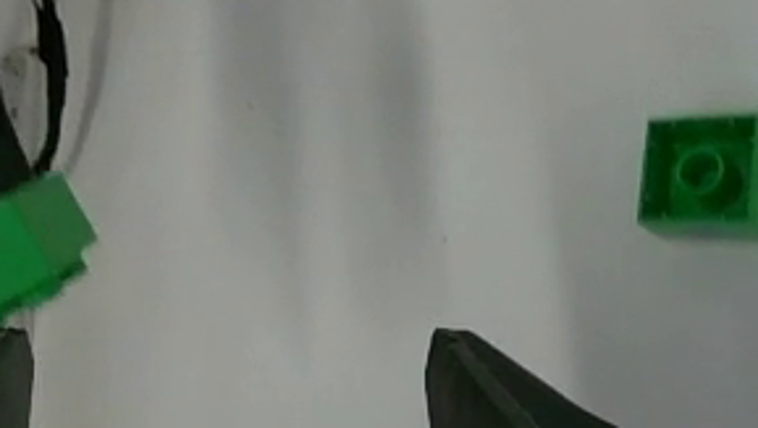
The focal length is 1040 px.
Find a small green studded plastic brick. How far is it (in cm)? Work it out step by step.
Pixel: (709, 166)
Endpoints: (710, 116), (710, 235)
Size in pixels = 235 − 116 = 119 px
Actual size ≈ 3.4 cm
Depth = focal length × actual size / size in pixels = 1040 × 3.4 / 119 = 29.7 cm
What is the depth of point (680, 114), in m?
0.316
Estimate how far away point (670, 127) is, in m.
0.298
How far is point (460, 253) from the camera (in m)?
0.357
